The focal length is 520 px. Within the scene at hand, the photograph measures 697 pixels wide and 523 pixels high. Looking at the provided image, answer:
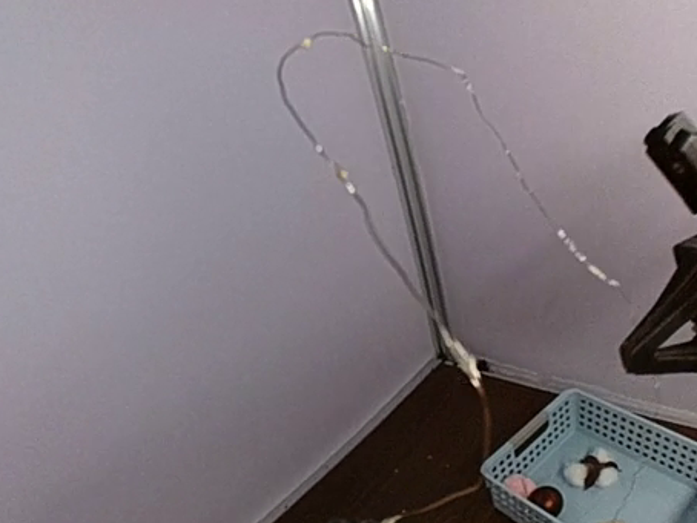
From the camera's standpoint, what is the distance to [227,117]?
0.662 meters

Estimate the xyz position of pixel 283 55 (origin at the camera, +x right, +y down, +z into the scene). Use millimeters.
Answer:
(-95, -300, 712)

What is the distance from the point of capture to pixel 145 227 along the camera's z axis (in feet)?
1.961

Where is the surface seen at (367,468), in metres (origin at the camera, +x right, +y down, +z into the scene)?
(0.031, 0.338, 0.798)

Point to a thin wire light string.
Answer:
(343, 175)

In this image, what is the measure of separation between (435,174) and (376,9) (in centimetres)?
30.0

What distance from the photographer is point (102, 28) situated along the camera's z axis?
0.520 m

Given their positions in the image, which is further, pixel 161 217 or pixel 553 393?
pixel 553 393

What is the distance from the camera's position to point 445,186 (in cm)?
87.7

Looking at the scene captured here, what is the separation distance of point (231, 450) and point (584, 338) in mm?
604

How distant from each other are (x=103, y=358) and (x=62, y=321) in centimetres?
7.1

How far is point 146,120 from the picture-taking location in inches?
22.91

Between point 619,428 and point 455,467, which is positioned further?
point 455,467

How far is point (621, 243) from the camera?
2.280 ft

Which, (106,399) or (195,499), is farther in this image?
(195,499)

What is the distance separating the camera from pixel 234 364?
707mm

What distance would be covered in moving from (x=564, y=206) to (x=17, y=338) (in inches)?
29.81

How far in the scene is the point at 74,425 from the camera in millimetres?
547
